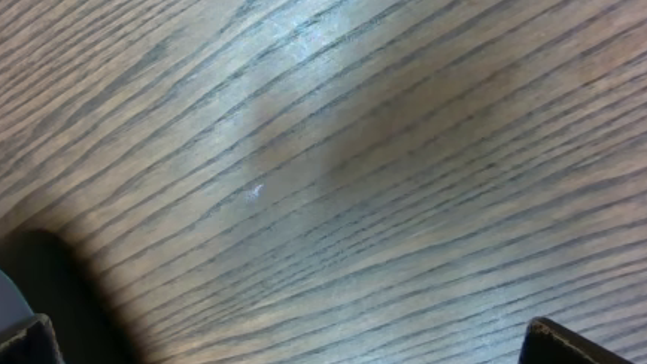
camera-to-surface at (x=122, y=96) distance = 19.4 centimeters
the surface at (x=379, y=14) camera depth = 17.8 centimeters
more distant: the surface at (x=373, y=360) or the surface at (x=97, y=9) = The surface at (x=373, y=360)
